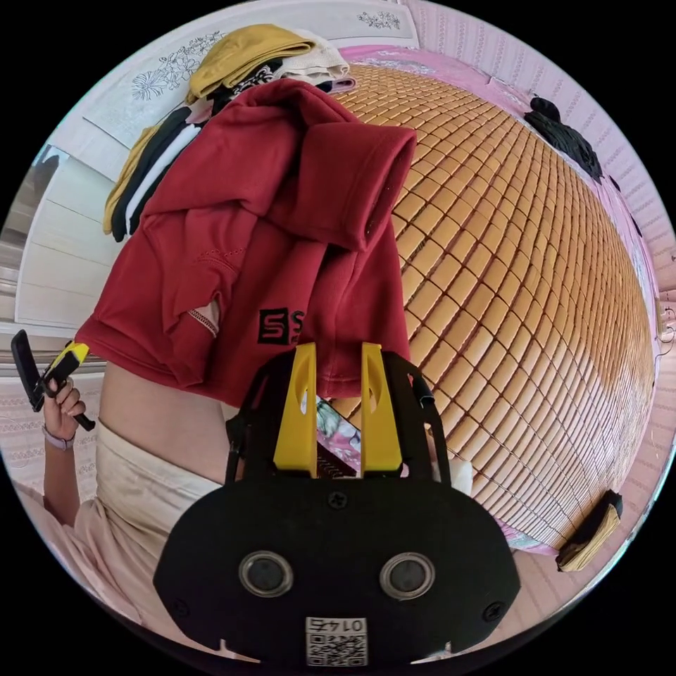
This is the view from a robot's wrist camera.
What depth would a depth sensor at the camera report for the spot at pixel 201,473?
196mm.
What's the straight distance from the spot at pixel 348,512 over to the spot at pixel 201,473?
278mm.
Please compute the straight-line distance between the spot at pixel 415,484 and the spot at pixel 397,228.
200mm.
In three-dimensional space, how far apart are the spot at pixel 377,483 and the spot at pixel 196,472?
280mm.
Report the depth value at the spot at pixel 397,228.
169mm.
